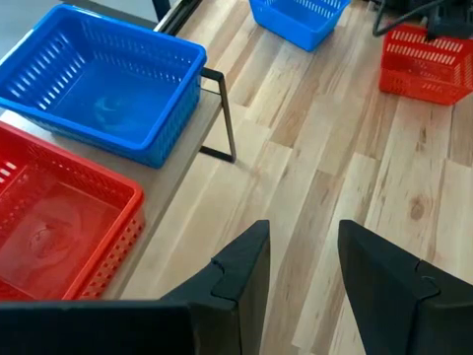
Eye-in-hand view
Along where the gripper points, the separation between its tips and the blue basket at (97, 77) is 24.6 centimetres.
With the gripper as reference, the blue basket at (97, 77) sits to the left.
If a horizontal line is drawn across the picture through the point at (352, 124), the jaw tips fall below it.
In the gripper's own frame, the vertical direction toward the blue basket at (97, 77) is up.
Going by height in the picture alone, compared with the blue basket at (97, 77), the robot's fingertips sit lower.
